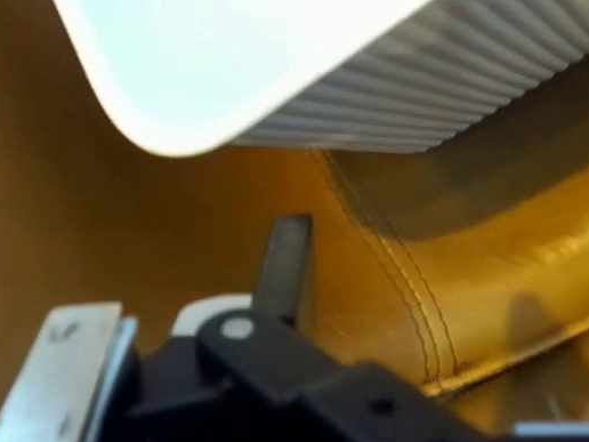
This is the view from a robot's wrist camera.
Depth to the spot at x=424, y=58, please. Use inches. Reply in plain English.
The distance between the lens and the spot at x=424, y=58 is 7.8 inches.
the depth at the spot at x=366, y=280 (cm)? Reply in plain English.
The spot at x=366, y=280 has a depth from the camera of 28.7 centimetres.
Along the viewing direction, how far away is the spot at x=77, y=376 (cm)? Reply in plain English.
Along the camera's viewing axis, the spot at x=77, y=376 is 11.0 centimetres out.
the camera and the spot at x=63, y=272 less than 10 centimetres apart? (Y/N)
N
